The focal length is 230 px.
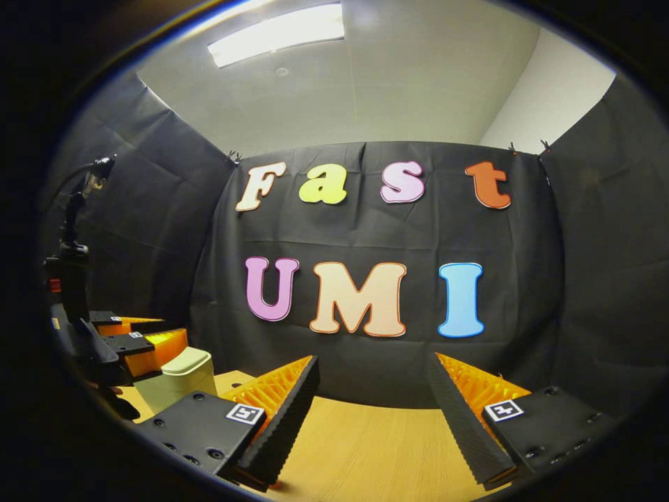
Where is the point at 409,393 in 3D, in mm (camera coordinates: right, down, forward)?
(227, 521, 578)

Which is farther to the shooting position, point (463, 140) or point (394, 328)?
point (463, 140)

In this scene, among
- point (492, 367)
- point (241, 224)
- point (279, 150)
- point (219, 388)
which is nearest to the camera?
point (492, 367)

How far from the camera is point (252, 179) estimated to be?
4.025 feet

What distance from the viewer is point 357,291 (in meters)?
0.756

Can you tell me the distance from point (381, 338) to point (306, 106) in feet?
7.744

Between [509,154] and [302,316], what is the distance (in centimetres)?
127.2

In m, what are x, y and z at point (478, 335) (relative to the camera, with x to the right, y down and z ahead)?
(0.437, 0.287, 0.560)

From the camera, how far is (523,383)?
445mm

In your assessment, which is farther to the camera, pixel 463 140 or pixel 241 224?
pixel 463 140

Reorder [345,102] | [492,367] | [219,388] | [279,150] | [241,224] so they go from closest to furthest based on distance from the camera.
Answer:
[492,367] → [219,388] → [241,224] → [279,150] → [345,102]

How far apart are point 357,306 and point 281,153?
43.49 inches

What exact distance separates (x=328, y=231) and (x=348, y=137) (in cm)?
193.5

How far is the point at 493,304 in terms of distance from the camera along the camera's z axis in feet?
1.889

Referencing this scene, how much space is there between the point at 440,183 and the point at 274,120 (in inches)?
83.43

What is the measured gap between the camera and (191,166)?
1019 millimetres

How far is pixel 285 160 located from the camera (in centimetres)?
120.6

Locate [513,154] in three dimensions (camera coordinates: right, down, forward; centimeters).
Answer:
(83.6, -57.7, 77.4)

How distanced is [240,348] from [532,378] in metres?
1.178

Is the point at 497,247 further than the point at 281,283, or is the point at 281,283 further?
the point at 281,283

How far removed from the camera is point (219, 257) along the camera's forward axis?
1.084 meters

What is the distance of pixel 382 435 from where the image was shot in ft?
1.396

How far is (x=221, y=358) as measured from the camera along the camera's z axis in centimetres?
89.7
